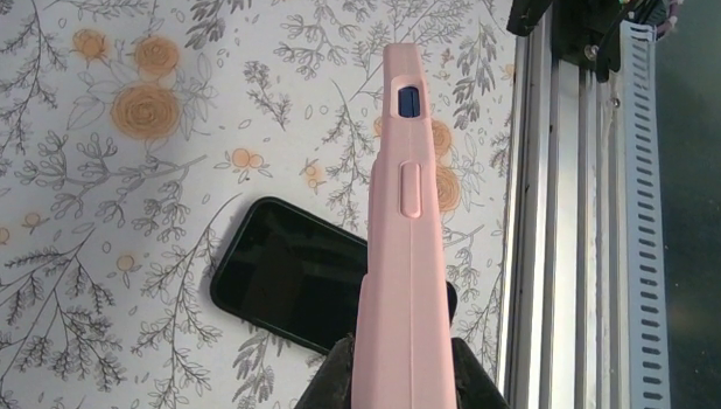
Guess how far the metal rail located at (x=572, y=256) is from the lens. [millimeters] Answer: 391
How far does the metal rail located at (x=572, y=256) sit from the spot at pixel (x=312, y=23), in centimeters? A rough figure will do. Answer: 27
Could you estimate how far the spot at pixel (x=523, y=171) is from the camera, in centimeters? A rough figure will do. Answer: 40
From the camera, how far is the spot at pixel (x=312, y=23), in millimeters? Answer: 378
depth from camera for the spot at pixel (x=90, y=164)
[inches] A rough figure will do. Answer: 12
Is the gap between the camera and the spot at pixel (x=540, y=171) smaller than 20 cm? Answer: no
